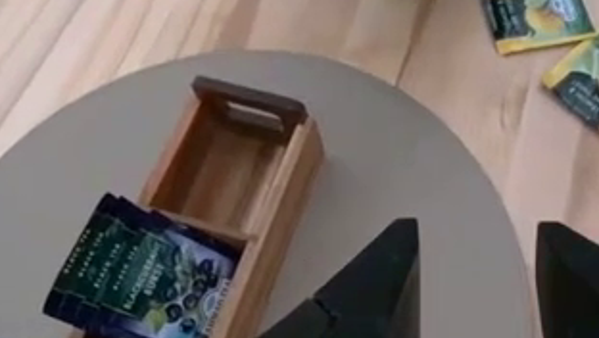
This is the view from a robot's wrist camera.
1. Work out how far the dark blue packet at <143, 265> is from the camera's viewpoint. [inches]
Around 13.9 inches.
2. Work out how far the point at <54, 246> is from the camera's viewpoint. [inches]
Around 17.0 inches.
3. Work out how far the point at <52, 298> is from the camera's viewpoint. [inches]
Around 13.1 inches.
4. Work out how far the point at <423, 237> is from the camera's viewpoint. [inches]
Around 15.4 inches.
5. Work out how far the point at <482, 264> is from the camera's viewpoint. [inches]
Around 14.8 inches.
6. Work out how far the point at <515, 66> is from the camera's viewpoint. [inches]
Around 17.0 inches.
